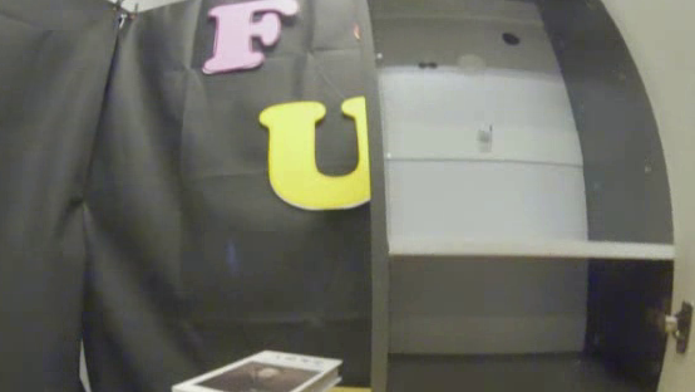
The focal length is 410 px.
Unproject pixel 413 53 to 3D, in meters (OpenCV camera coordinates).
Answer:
(0.139, -0.338, 0.775)

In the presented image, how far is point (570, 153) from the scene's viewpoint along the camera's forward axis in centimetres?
69.5

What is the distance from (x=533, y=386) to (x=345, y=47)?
3.526 feet

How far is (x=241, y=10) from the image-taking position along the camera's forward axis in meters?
1.225

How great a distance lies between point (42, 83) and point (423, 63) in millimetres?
1037

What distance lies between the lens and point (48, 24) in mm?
923

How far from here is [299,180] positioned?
3.226 ft

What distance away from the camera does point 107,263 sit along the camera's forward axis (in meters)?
0.970

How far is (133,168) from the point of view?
1.037 m

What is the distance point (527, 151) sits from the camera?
70.5 centimetres

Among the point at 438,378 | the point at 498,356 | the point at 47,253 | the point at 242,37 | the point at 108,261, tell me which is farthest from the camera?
the point at 242,37

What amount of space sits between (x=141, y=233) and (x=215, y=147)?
0.334m

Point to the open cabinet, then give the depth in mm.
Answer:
[511,206], 685 mm

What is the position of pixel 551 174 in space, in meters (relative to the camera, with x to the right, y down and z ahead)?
(0.382, -0.067, 0.691)

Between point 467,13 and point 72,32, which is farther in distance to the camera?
point 72,32

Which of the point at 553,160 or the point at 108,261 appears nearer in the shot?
the point at 553,160

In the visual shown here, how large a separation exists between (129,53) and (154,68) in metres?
0.149

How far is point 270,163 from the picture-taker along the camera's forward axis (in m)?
1.009
